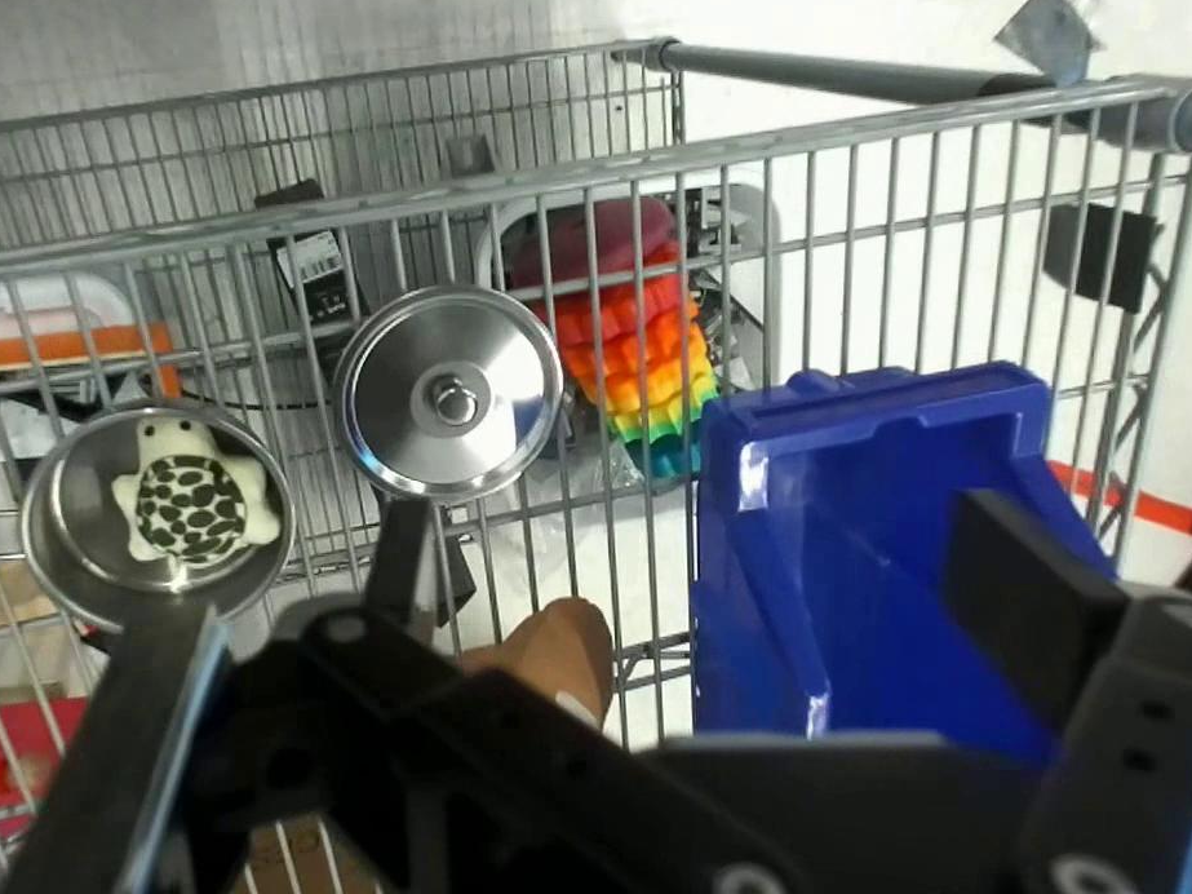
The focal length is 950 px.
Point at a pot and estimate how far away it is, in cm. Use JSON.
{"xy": [72, 519], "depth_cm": 37.2}
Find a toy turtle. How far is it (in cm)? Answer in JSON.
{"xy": [191, 500], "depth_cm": 36.1}
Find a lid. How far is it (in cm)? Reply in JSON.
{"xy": [447, 395], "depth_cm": 40.7}
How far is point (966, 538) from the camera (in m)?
0.16
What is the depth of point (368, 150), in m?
0.97
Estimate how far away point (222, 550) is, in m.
0.37
